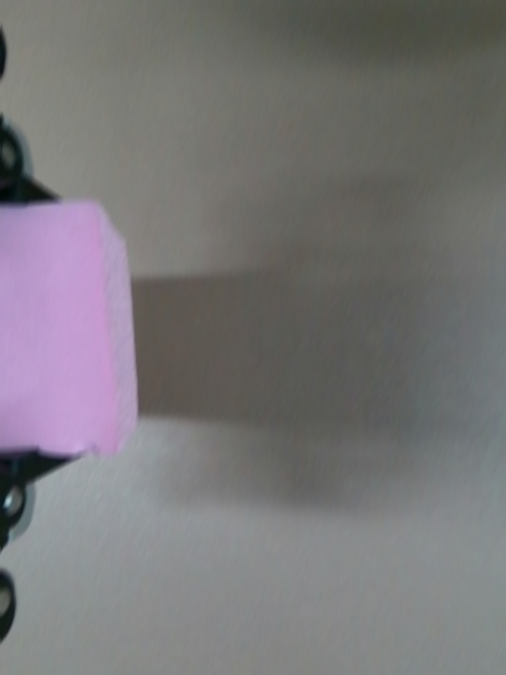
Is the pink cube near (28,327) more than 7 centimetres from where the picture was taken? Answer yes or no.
yes
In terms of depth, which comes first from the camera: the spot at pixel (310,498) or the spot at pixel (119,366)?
the spot at pixel (119,366)
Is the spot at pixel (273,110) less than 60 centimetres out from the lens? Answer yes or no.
yes
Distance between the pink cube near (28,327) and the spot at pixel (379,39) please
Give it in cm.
22.3 centimetres
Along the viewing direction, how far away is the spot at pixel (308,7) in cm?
26.2 centimetres
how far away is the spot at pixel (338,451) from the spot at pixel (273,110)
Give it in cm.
15.8 centimetres
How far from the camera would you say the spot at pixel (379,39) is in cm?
25.7 centimetres
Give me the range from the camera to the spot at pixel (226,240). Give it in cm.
24.9 centimetres
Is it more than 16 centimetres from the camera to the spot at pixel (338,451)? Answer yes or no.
yes
